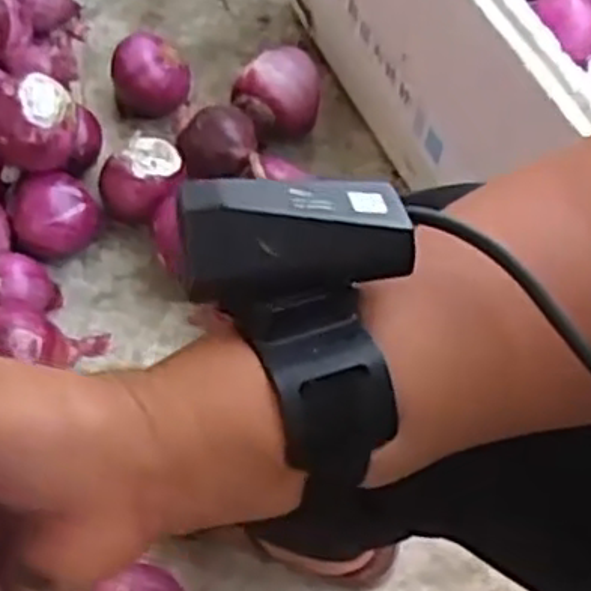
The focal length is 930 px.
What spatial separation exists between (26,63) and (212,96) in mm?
209

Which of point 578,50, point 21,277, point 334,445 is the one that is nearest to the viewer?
point 334,445

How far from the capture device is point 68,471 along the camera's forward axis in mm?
254

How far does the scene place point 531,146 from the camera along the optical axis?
0.795 metres

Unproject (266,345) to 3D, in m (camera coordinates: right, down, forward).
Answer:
(-0.009, 0.015, 0.286)

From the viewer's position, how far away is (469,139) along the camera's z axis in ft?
2.852

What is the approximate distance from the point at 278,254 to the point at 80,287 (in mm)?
675

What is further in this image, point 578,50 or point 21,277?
point 578,50

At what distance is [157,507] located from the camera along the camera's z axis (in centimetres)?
27.7

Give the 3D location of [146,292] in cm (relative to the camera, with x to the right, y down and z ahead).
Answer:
(-14.9, -0.3, 92.1)

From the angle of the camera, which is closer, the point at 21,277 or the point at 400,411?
the point at 400,411

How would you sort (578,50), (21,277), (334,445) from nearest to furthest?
(334,445) → (21,277) → (578,50)

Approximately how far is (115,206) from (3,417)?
71.7 cm

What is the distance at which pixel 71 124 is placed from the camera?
2.862 feet

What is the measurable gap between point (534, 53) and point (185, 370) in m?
0.574

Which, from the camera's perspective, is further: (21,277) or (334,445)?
(21,277)

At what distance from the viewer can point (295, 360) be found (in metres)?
0.283

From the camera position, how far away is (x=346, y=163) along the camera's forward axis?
1.053 m

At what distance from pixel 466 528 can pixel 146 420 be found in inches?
8.77

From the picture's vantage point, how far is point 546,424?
1.091 ft

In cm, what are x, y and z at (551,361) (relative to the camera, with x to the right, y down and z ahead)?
(8.3, 2.2, 31.2)

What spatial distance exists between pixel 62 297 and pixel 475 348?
2.196ft

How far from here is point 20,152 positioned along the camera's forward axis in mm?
858
